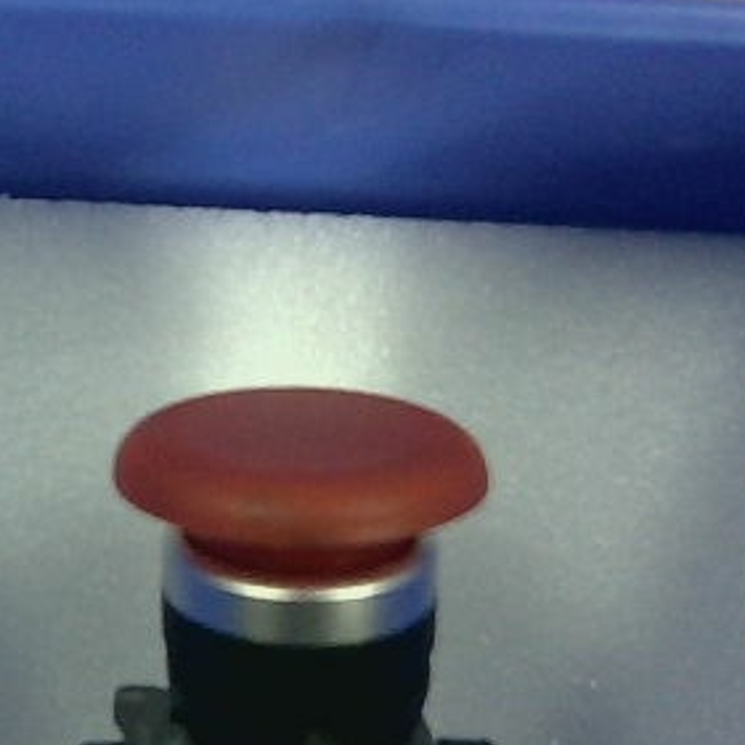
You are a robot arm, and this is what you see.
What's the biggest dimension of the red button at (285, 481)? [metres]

0.041

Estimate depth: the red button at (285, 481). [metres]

0.131

